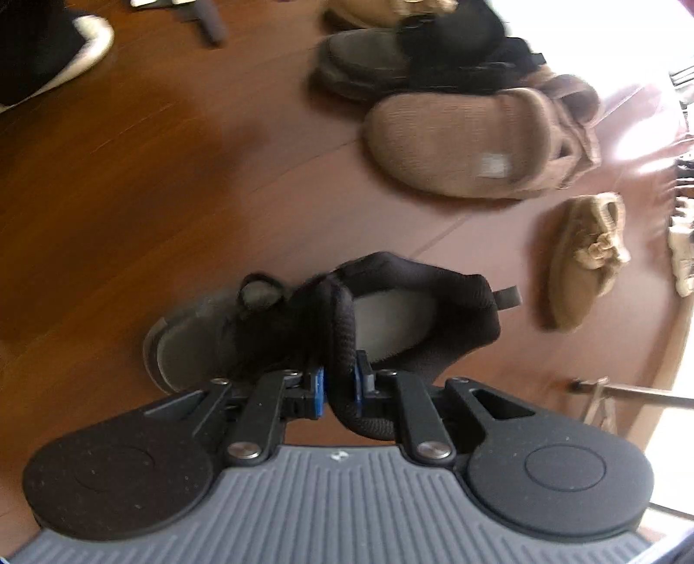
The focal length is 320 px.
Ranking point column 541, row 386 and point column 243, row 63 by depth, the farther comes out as point column 541, row 386.
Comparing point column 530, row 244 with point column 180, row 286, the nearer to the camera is point column 180, row 286.
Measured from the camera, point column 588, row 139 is 0.345 meters away.
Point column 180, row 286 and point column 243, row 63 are 0.271 meters apart.
